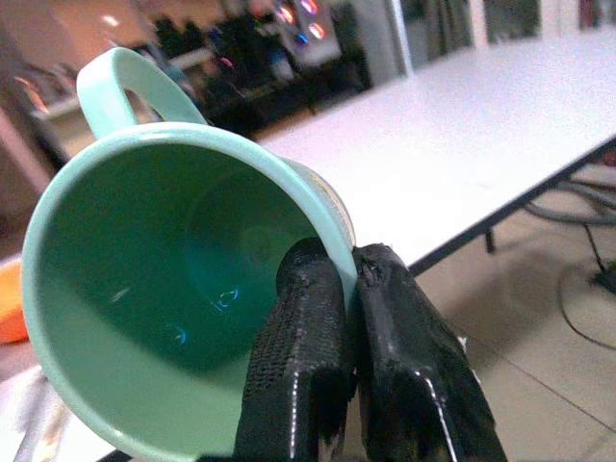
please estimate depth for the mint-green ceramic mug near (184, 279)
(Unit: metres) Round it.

about 0.14 m

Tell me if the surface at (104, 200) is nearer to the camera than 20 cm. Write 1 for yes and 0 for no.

1

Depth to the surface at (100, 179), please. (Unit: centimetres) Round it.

about 9 cm

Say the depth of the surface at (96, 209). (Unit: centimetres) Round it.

about 9 cm

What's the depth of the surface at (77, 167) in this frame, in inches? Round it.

about 3 in

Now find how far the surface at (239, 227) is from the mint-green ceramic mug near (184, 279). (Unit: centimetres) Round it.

about 3 cm

